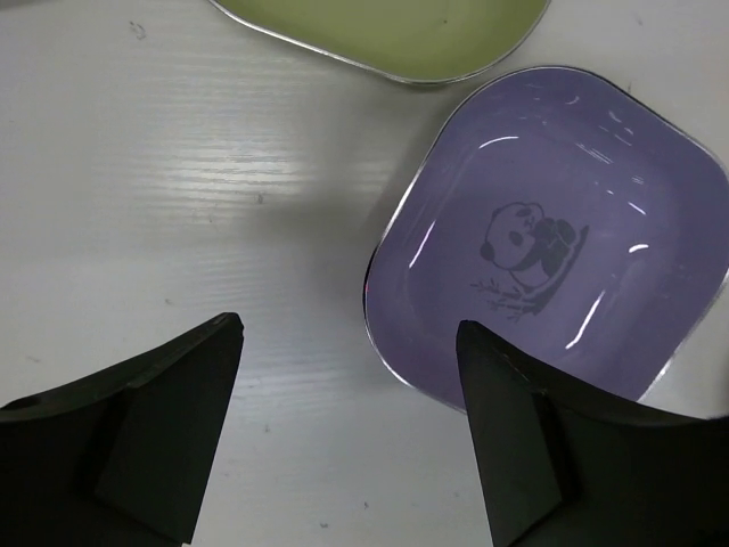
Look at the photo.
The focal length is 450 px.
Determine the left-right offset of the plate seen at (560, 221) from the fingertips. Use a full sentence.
I need to move sideways to line up with the plate seen at (560, 221), and the move is 100 millimetres right.
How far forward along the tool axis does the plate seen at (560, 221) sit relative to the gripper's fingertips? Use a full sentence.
Moving straight along its axis, the tool tip reaches the level of the plate seen at (560, 221) after 76 millimetres.
